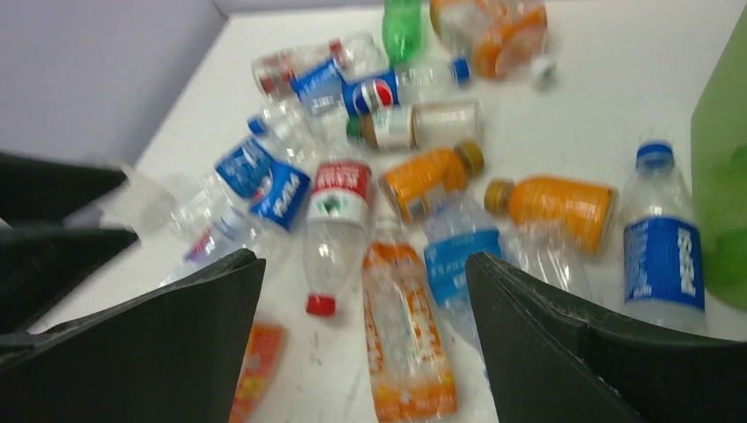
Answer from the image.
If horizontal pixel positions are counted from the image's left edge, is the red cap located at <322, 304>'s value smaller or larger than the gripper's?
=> smaller
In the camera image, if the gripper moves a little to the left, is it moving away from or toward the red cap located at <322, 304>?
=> toward
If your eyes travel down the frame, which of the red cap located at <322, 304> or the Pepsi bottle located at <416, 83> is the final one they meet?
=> the red cap
